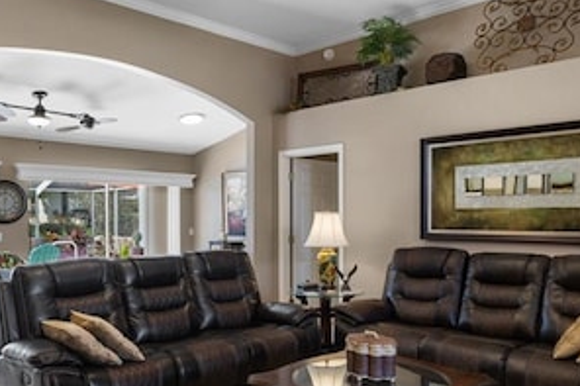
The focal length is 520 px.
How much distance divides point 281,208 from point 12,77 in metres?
3.43

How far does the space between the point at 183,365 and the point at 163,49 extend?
3264 millimetres

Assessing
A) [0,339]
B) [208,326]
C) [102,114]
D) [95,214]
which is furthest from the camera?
[95,214]

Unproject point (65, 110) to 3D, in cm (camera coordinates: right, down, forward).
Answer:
(-315, -114, 729)

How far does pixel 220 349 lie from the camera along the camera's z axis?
136 inches

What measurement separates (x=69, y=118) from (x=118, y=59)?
2.87 metres

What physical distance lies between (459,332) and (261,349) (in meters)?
1.55

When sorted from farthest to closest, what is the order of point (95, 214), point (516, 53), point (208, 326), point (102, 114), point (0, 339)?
point (95, 214), point (102, 114), point (516, 53), point (208, 326), point (0, 339)

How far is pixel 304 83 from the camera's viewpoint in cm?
636

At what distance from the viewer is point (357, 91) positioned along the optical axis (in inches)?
229

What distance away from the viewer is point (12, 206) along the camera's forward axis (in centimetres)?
787

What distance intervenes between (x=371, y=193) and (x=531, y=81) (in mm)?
1784

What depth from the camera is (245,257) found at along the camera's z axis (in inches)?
182

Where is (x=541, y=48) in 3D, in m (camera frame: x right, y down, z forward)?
(2.16, -1.24, 4.67)

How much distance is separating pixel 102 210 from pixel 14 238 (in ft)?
6.92

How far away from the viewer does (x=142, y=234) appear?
33.8ft

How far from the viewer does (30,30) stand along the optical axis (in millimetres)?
4307

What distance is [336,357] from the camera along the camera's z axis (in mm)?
3235

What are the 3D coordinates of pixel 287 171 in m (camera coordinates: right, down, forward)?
(-0.05, -0.25, 6.31)

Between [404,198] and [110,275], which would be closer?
[110,275]

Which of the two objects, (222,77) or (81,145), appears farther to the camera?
(81,145)

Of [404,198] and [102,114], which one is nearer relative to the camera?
[404,198]

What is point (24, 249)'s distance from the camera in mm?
8057
